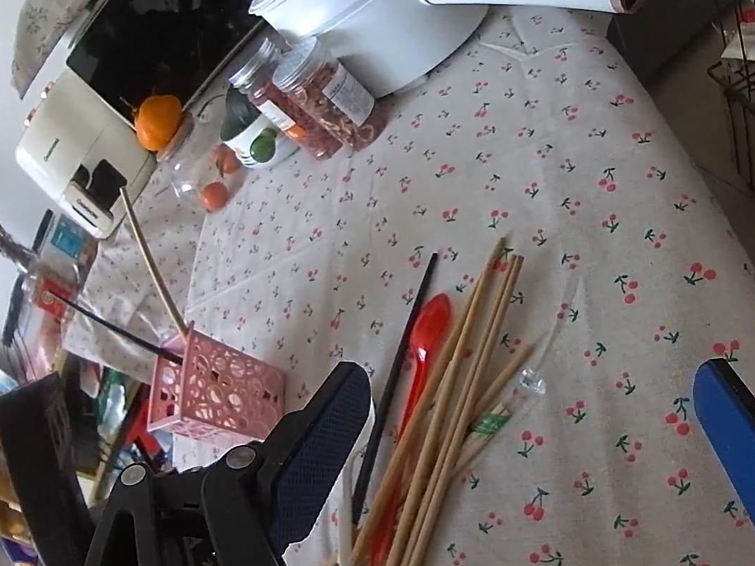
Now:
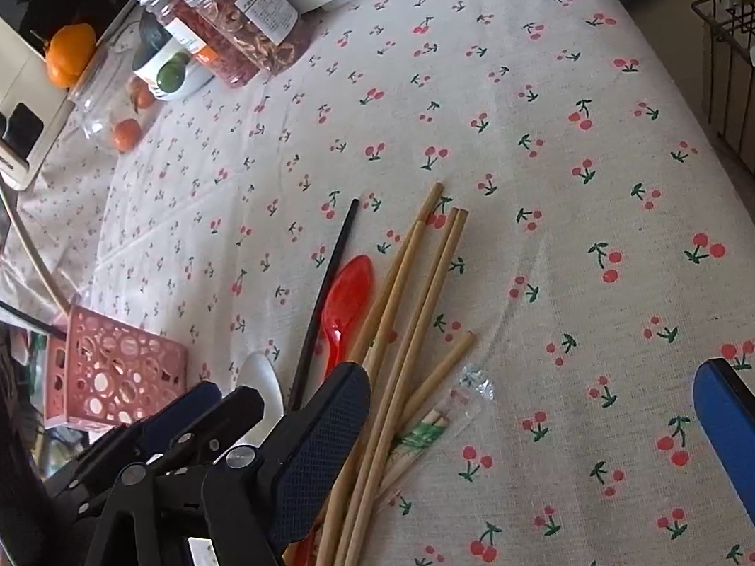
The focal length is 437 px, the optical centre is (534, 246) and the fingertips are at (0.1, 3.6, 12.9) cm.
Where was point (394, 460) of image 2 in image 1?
[467, 444]
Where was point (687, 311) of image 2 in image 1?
[686, 320]
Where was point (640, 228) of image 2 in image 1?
[651, 263]
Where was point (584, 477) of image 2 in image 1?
[612, 448]
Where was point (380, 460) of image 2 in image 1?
[455, 445]
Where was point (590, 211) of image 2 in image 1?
[615, 252]
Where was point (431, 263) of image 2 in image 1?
[496, 297]
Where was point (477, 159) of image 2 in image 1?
[531, 218]
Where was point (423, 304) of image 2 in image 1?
[491, 327]
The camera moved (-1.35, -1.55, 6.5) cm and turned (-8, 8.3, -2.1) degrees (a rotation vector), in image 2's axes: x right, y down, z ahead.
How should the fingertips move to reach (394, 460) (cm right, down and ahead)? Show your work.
Match in image 1: (467, 444)
Lens distortion: too large to triangulate
Depth by eye ~ 16.7 cm
Right of the camera ~ -6.1 cm
Down from the camera ~ 9.3 cm
From the fingertips = (right, down, depth) - fingertips = (-6.1, 9.3, 16.7) - (0.1, 3.6, 12.9) = (-6.2, 5.7, 3.8) cm
Between the fingers? no
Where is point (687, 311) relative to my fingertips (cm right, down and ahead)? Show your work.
Match in image 1: (686, 320)
Lens distortion: small
Without the rotation = (686, 320) rotated by (8, -8.3, 2.1) degrees = (615, 261)
Shift in x = 615 - 687 = -72 px
Pixels from centre = 615 - 534 = 81 px
Depth = (focal length * move right - pixels from centre * move ahead) / shift = (437 * (-1.35) - 81 * 6.5) / (-72) = (-589.95 - 526.5) / (-72) = -1116.45 / (-72) = 15.5 cm
Right of the camera ~ 5.7 cm
Down from the camera ~ 2.4 cm
From the fingertips = (right, down, depth) - fingertips = (5.7, 2.4, 15.5) - (0.1, 3.6, 12.9) = (5.6, -1.2, 2.6) cm
Between the fingers? no
